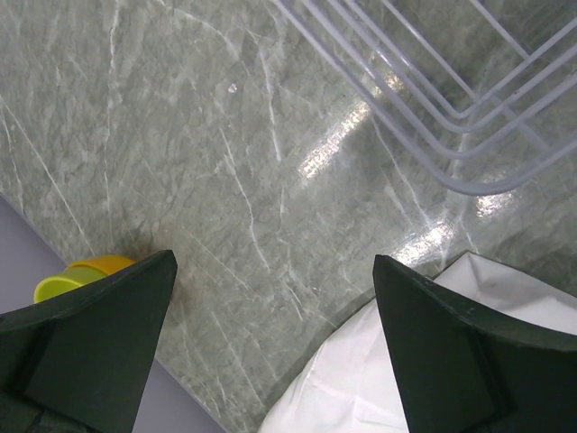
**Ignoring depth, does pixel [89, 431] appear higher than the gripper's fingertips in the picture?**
No.

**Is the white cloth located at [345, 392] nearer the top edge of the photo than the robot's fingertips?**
No.

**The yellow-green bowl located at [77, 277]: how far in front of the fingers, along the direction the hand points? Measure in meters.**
Close to 0.073 m.

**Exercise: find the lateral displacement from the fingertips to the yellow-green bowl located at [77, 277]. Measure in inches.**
Estimate: 7.1 in to the left.

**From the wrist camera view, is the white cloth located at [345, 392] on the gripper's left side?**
No

